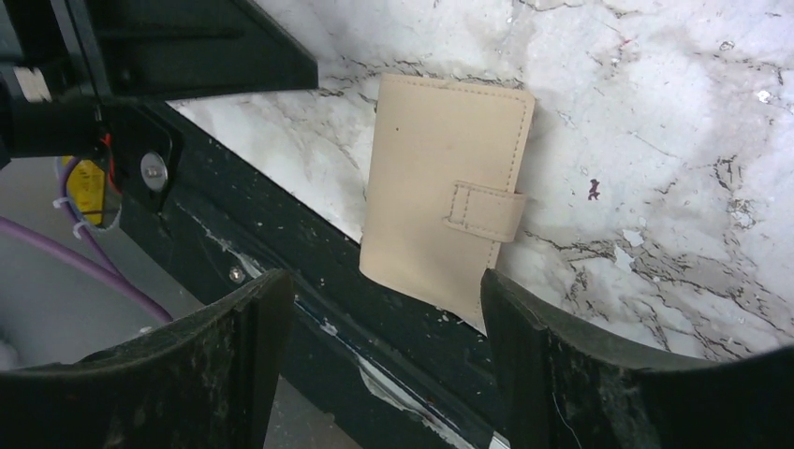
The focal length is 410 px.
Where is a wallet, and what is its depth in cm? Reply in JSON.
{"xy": [445, 203], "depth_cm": 18.7}
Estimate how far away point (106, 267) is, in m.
0.365
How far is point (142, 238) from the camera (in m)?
0.333
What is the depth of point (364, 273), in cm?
22.2
